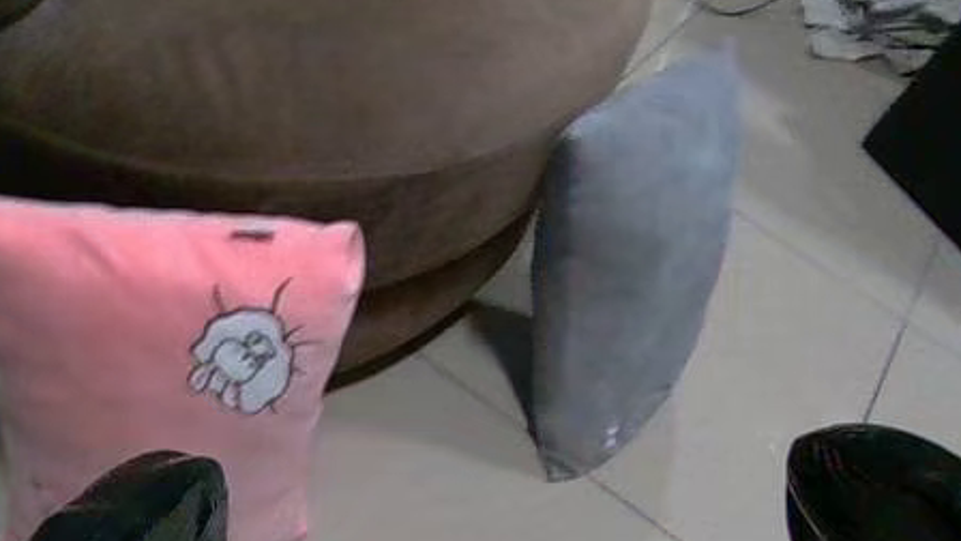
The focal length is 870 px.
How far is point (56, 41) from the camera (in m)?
0.589
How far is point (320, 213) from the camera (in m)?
0.631
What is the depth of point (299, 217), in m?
0.626
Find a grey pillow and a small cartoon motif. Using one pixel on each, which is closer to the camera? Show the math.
Grey pillow: pixel (627, 260), depth: about 75.7 cm
Small cartoon motif: pixel (245, 355), depth: about 56.9 cm
Depths: 56.9 < 75.7
Answer: small cartoon motif
